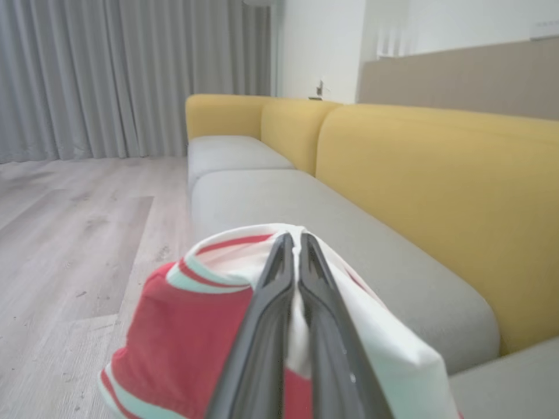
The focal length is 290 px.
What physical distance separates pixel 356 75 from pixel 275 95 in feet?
5.341

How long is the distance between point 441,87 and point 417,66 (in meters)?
0.180

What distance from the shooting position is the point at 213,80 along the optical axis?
3136mm

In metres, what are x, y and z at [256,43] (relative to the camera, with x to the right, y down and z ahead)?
(-0.242, -1.786, 3.132)

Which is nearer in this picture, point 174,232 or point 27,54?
point 174,232

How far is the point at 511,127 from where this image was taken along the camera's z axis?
1.979 ft

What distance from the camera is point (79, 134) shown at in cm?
294.8

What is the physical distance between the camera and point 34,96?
2.701 meters

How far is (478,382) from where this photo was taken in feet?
1.117

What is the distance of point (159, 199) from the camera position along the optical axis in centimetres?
197.5

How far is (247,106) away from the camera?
246.7cm

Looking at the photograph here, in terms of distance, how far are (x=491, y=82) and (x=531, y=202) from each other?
55.1 cm

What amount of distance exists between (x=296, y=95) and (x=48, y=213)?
1.993m

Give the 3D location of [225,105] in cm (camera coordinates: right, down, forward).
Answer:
(-45.1, -87.6, 244.9)

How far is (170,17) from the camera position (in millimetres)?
2823

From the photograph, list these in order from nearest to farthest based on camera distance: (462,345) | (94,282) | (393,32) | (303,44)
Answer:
1. (462,345)
2. (94,282)
3. (393,32)
4. (303,44)

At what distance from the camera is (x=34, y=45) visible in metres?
2.617

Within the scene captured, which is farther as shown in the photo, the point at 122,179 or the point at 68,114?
the point at 68,114

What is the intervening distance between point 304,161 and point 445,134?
0.897m

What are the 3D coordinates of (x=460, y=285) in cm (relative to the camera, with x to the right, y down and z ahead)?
(40.6, 17.0, 59.8)

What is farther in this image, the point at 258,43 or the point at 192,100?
the point at 258,43

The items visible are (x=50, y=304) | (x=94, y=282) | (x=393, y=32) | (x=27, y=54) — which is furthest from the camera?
(x=27, y=54)

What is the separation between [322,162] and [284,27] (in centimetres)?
197.2
